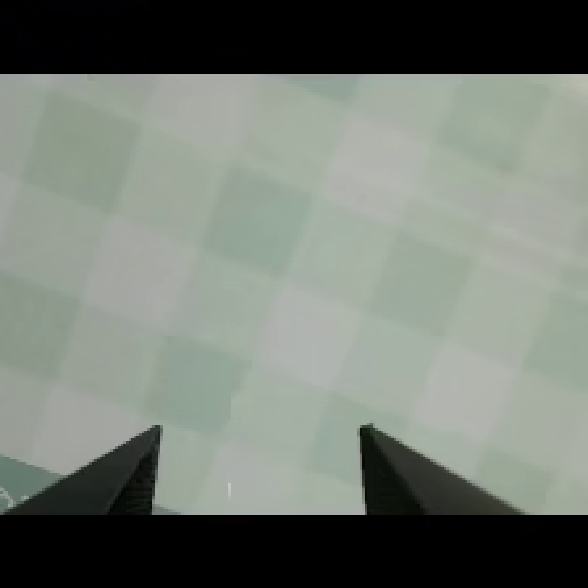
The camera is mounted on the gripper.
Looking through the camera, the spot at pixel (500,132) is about 27.1 centimeters away.
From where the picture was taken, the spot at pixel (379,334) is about 28.2 centimeters away.
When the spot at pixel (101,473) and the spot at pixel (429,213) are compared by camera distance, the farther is the spot at pixel (429,213).
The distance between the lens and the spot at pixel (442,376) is 28.7 centimeters.
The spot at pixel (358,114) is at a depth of 26.6 centimeters.
